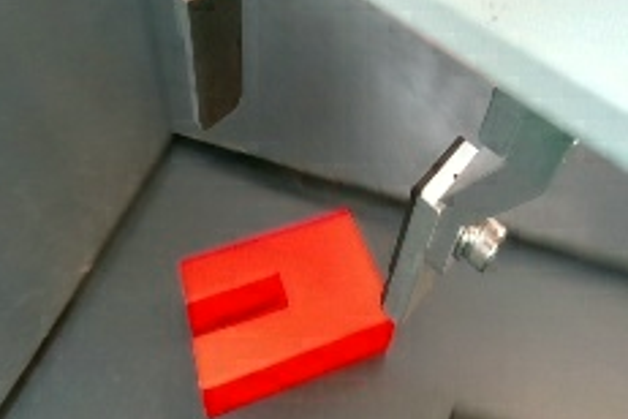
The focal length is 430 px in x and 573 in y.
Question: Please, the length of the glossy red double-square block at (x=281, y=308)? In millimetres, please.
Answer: 99 mm

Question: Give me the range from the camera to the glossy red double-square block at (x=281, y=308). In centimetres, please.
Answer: 23 cm

